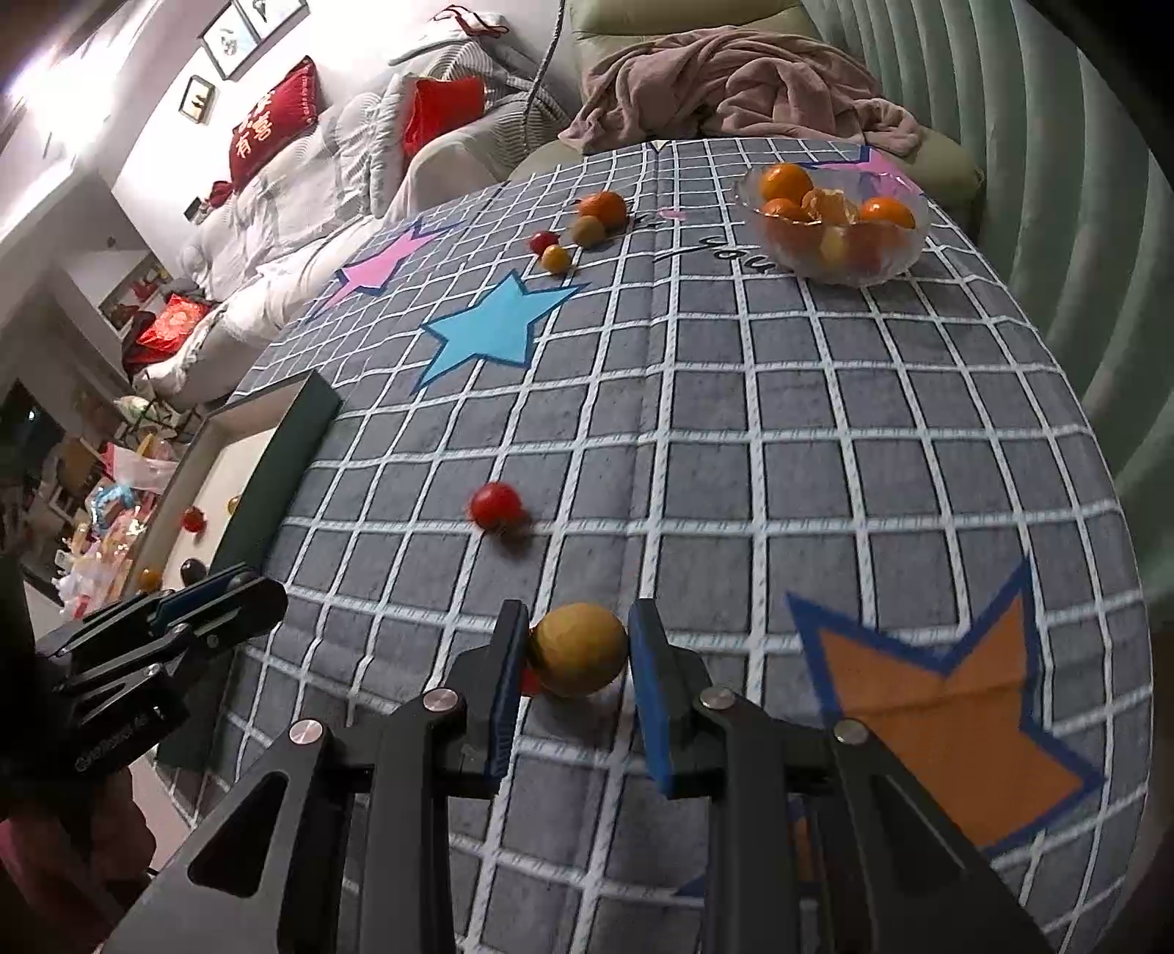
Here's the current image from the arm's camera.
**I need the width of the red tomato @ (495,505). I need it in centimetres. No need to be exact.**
2 centimetres.

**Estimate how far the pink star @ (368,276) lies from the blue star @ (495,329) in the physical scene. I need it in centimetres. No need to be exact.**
33 centimetres.

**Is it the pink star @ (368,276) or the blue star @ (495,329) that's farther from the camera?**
The pink star.

